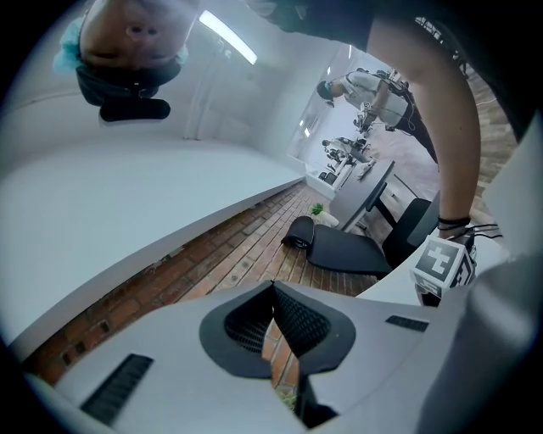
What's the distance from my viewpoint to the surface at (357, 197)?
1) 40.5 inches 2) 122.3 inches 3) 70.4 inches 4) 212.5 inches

1

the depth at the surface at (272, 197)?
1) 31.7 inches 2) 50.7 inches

2

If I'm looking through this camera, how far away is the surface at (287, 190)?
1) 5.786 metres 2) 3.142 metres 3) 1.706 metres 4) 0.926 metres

3

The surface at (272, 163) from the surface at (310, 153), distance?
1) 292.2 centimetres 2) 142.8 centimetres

1

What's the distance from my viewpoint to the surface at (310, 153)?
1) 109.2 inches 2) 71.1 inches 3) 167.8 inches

3

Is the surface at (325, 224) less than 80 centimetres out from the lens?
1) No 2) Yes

1

